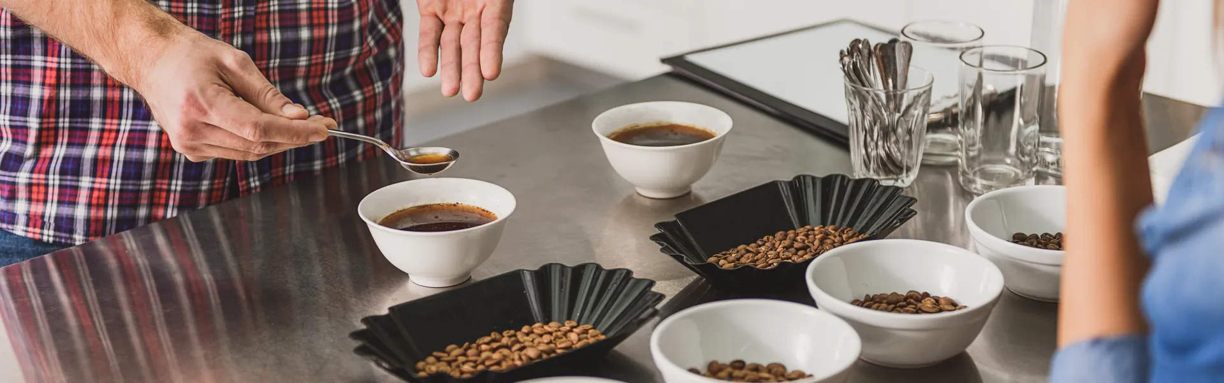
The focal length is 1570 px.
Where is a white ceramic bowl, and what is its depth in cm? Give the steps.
Location: (904, 276)
Endpoints: (807, 279), (993, 308)
Apparent size = √((993 - 807)² + (308 - 279)²) = 188 px
Physical size ≈ 11.3 cm
Distance = focal length · physical size / apparent size = 1570 · 11.3 / 188 = 94.4 cm
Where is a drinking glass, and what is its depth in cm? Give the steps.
Location: (999, 115)
Endpoints: (992, 191), (1006, 46)
Apparent size = √((1006 - 992)² + (191 - 46)²) = 146 px
Physical size ≈ 10.7 cm
Distance = focal length · physical size / apparent size = 1570 · 10.7 / 146 = 115.1 cm
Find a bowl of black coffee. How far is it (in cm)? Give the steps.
Location: (437, 226)
Endpoints: (370, 230), (505, 223)
Apparent size = √((505 - 370)² + (230 - 223)²) = 135 px
Physical size ≈ 8.9 cm
Distance = focal length · physical size / apparent size = 1570 · 8.9 / 135 = 103.5 cm
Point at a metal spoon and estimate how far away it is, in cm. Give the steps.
Location: (410, 154)
Endpoints: (327, 133), (453, 163)
Apparent size = √((453 - 327)² + (163 - 133)²) = 130 px
Physical size ≈ 9.5 cm
Distance = focal length · physical size / apparent size = 1570 · 9.5 / 130 = 114.7 cm
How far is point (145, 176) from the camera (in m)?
1.215
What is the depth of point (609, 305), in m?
0.950
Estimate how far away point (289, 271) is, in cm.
104.6
